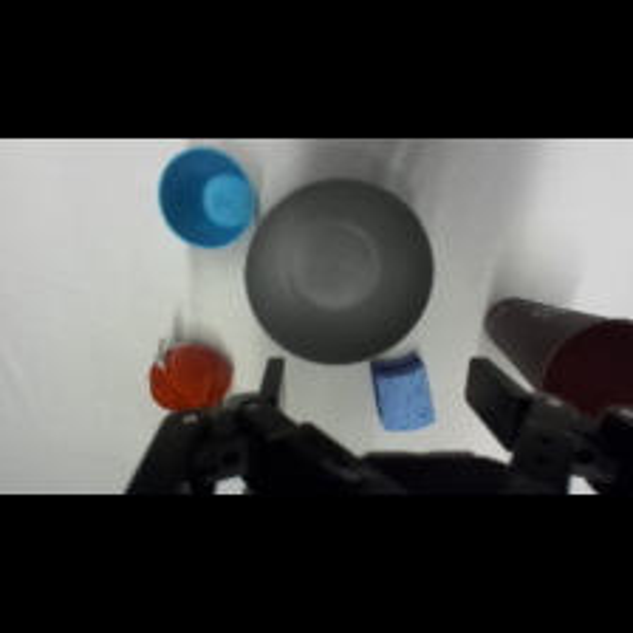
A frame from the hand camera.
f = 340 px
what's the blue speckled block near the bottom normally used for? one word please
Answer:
cleaning
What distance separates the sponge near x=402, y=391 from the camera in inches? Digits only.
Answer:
14.9
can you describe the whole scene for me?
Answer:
a few household items are spread out on a white surface, including a grey bowl, a blue cup, a dark reddish-brown cup lying on its side, a blue sponge and a round red object. black gripper parts reach in along the bottom edge.
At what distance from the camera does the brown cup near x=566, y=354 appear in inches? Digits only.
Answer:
13.2
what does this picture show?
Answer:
it's a top-down view from a gripper camera of some kitchen-type items on a white surface.
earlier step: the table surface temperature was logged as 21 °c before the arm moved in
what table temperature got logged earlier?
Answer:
the table surface was logged at 21 °c.
